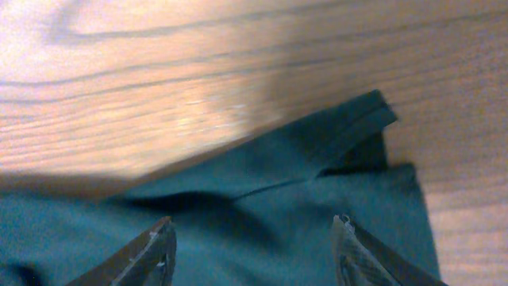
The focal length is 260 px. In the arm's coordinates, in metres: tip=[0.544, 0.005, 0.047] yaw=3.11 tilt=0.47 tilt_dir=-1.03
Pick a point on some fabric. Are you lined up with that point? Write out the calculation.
Fabric: pixel (252, 203)
Spot straight below the gripper: (275, 202)
Gap right in the image ≈ -0.013 m
Gap up in the image ≈ -0.002 m
Image right, in the arm's axes = (cos(yaw), sin(yaw)) = (cos(3.11), sin(3.11)) = (-1.000, 0.032)
Image up, in the arm's axes = (-sin(yaw), cos(yaw)) = (-0.032, -1.000)
Move = gap right × image right + gap up × image up = -0.013 × (-1.000, 0.032) + (-0.002) × (-0.032, -1.000) = (0.013, 0.002) m
New position = tip + move = (0.544, 0.005) + (0.013, 0.002) = (0.557, 0.007) m
Distance to move = √(0.013² + 0.002²) = 0.013 m
Lined up (within 0.02 m)? 0.013 < 0.02, so yes
